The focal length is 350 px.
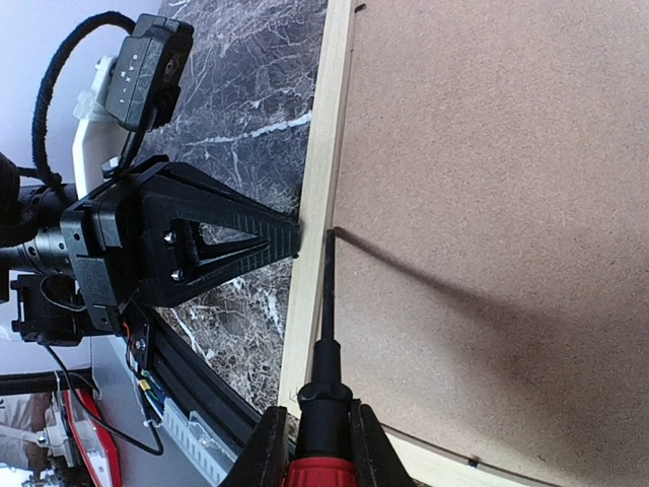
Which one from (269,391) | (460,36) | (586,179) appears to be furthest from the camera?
(269,391)

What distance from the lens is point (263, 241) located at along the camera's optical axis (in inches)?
6.96

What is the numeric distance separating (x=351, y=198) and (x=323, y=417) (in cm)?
10.8

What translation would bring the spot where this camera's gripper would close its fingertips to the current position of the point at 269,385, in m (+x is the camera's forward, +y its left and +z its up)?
(0.132, 0.032, -0.045)

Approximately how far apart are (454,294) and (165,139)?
346 millimetres

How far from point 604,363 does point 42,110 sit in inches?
9.43

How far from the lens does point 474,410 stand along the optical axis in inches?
4.69

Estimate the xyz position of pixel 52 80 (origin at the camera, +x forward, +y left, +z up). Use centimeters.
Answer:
(10.4, 10.9, 6.7)

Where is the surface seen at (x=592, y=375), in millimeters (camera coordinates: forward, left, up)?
(90, -99, -47)

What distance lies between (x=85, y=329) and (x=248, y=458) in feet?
1.29

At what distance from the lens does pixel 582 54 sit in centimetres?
9.3

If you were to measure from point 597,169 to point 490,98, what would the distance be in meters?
0.05

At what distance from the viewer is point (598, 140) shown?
3.65 inches

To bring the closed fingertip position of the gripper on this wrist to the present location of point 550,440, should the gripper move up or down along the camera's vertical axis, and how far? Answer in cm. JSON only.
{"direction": "down", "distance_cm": 2.3}

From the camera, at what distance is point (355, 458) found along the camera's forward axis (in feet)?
0.21

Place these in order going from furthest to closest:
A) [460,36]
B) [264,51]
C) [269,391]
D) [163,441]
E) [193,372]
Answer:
[163,441] > [193,372] > [264,51] > [269,391] > [460,36]

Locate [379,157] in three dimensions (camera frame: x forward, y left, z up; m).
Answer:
(0.155, -0.030, 0.040)

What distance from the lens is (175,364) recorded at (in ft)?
1.03

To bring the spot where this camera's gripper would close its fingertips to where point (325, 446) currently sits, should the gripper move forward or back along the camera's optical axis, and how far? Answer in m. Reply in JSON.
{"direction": "back", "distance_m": 0.024}

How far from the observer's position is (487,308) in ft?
0.40

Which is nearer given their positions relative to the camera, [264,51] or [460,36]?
[460,36]

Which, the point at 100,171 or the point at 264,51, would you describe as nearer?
the point at 100,171

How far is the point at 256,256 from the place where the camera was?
0.17 metres

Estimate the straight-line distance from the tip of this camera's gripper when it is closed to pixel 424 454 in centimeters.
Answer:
7.2

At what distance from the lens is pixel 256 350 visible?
0.770ft

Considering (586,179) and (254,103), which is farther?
(254,103)

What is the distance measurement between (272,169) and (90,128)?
0.12m
